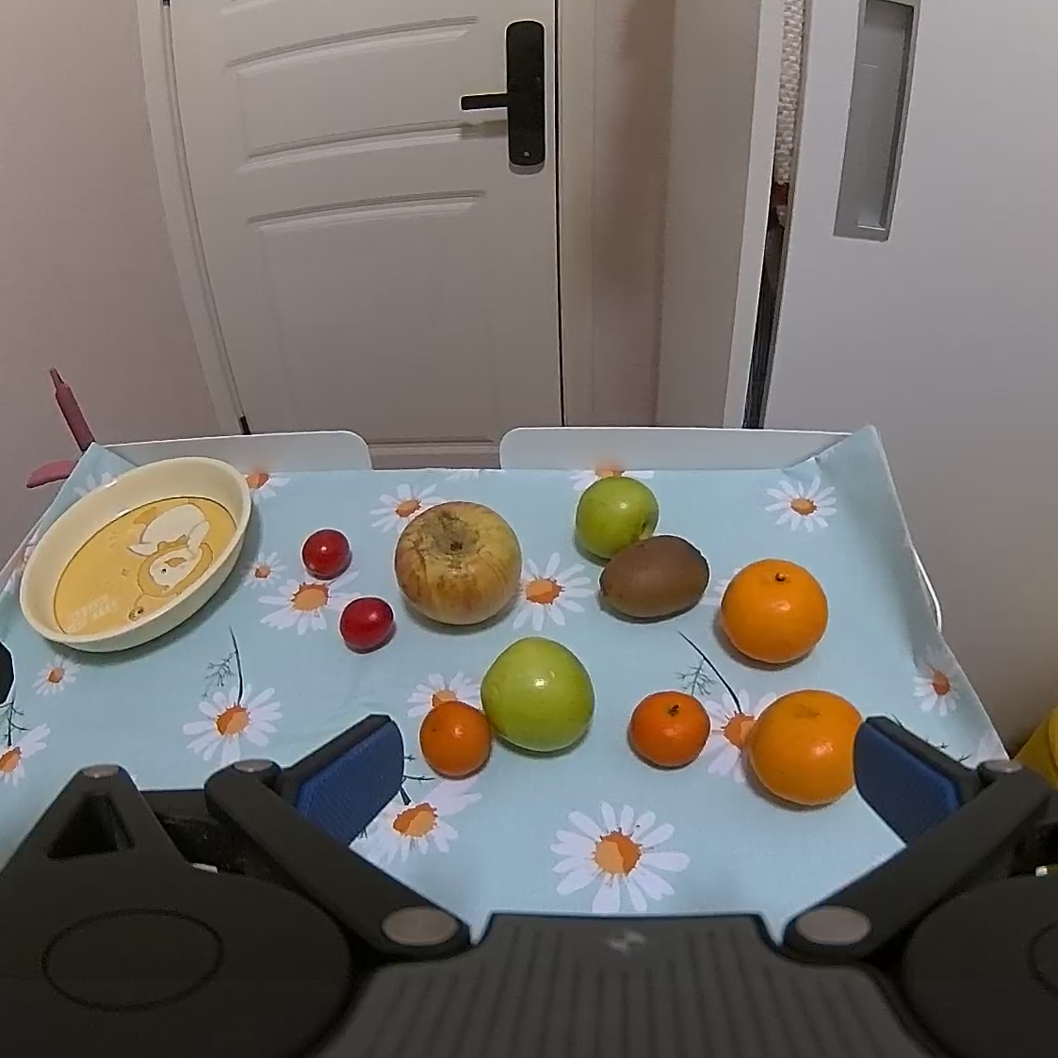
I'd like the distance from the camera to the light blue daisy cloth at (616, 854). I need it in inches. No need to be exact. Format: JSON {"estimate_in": 12}
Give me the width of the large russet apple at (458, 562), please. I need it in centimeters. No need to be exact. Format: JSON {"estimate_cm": 7}
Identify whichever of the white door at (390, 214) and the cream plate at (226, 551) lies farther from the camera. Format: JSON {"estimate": "white door"}
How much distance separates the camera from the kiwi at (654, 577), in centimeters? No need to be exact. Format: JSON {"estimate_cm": 41}
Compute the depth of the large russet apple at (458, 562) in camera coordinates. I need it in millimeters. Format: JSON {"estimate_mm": 384}
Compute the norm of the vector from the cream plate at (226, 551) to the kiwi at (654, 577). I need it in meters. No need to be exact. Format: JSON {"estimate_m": 0.28}
